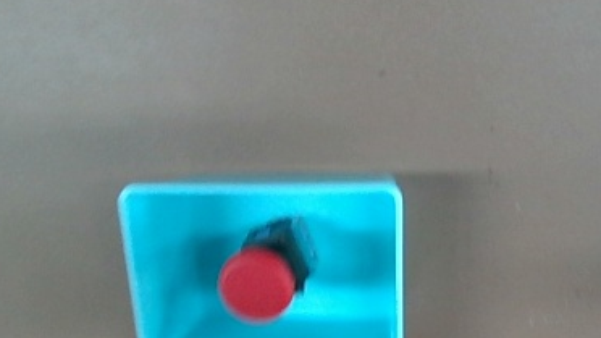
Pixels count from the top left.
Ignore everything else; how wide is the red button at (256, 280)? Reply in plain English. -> The width of the red button at (256, 280) is 3.7cm.
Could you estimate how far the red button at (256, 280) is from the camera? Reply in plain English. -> The depth at the red button at (256, 280) is 31.0cm.
